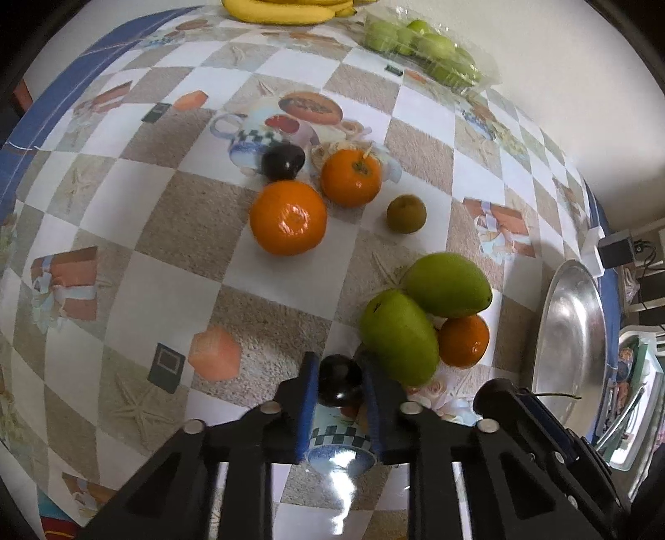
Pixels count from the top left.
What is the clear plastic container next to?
The clear plastic container is next to the bananas.
What's the camera's distance to the spot at [347, 432], in inches?
5.4 inches
For this image, determine the depth of the dark plum at [339, 380]. In inches, please.
4.5 inches
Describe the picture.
A black gripper reaches over a table with a checked, patterned cloth, where various fruits are laid out near a shiny metal bowl.
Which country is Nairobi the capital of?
Nairobi is the capital of Kenya.
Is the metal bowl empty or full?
The metal bowl looks empty in the part that can be seen.
